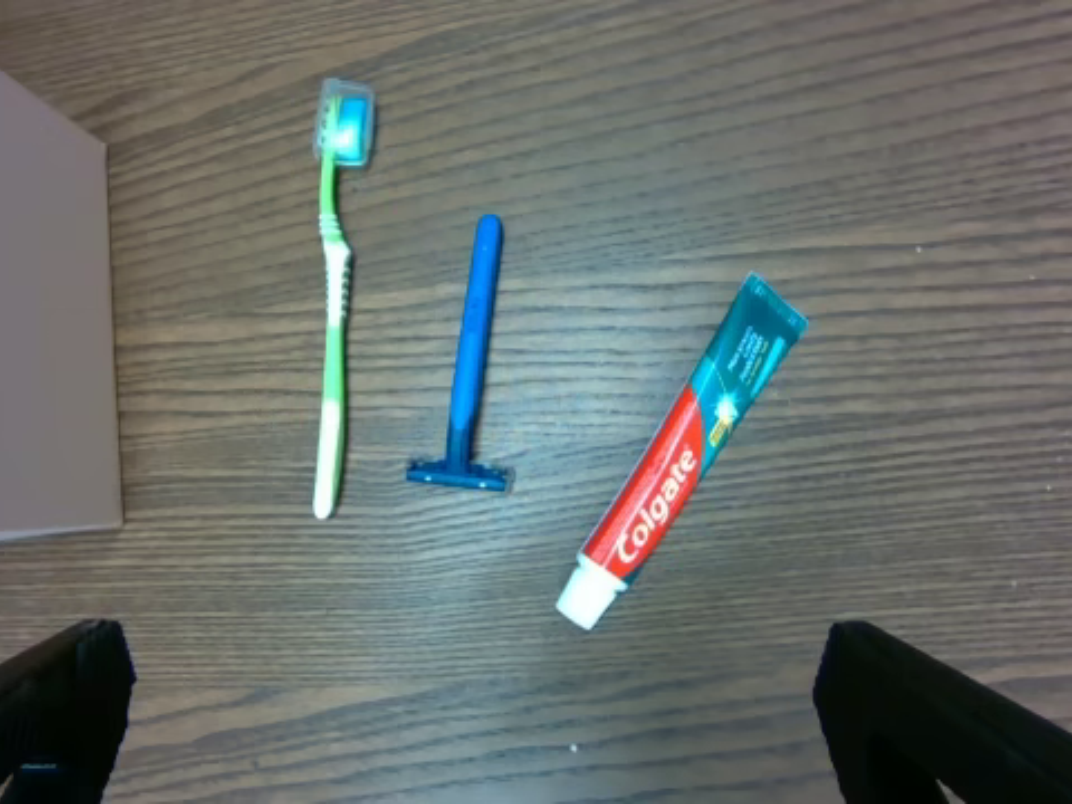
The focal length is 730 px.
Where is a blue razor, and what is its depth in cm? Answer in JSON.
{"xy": [456, 472], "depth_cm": 29.0}
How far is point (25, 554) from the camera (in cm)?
33.0
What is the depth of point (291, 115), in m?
0.336
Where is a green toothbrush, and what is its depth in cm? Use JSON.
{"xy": [342, 144], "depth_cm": 31.8}
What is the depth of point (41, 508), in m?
0.277
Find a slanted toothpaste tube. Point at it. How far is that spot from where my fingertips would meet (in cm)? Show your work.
Where the fingertips would meet: at (460, 665), depth: about 9.5 cm
Slanted toothpaste tube: at (760, 331), depth: about 27.4 cm
Ahead = object depth - fingertip depth = 27.4 - 9.5 = 17.9 cm
Right of the fingertips: about 11.3 cm
Down from the fingertips: about -6.0 cm
Straight-line distance = sqrt(ahead^2 + right^2 + down^2) = sqrt(17.9^2 + 11.3^2 + (-6.0)^2) = 22.0 cm
